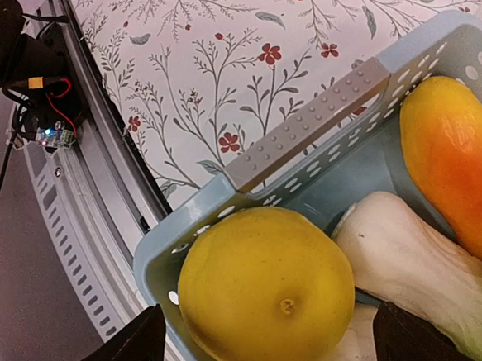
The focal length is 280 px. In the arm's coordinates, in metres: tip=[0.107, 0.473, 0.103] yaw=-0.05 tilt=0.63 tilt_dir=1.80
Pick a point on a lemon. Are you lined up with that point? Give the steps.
Lemon: at (266, 290)
Where the gripper would land, going straight down: (269, 321)
Error right in the image ≈ 0.001 m
Error up in the image ≈ 0.014 m
Image right, in the arm's axes = (cos(yaw), sin(yaw)) = (cos(-0.05), sin(-0.05)) = (0.999, -0.050)
Image up, in the arm's axes = (-sin(yaw), cos(yaw)) = (0.050, 0.999)
Move = error right × image right + error up × image up = 0.001 × (0.999, -0.050) + 0.014 × (0.050, 0.999) = (0.002, 0.014) m
New position = tip + move = (0.107, 0.473) + (0.002, 0.014) = (0.109, 0.487) m
Distance to move = √(0.002² + 0.014²) = 0.014 m
Lined up (within 0.02 m)? 0.014 < 0.02, so yes
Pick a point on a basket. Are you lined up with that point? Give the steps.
Basket: at (306, 125)
Where the gripper would land, going straight down: (269, 321)
Error right in the image ≈ 0.015 m
Error up in the image ≈ 0.073 m
Image right, in the arm's axes = (cos(yaw), sin(yaw)) = (cos(-0.05), sin(-0.05)) = (0.999, -0.050)
Image up, in the arm's axes = (-sin(yaw), cos(yaw)) = (0.050, 0.999)
Move = error right × image right + error up × image up = 0.015 × (0.999, -0.050) + 0.073 × (0.050, 0.999) = (0.019, 0.072) m
New position = tip + move = (0.107, 0.473) + (0.019, 0.072) = (0.126, 0.545) m
Distance to move = √(0.019² + 0.072²) = 0.074 m
Lined up (within 0.02 m)? 0.074 ≥ 0.02, so no
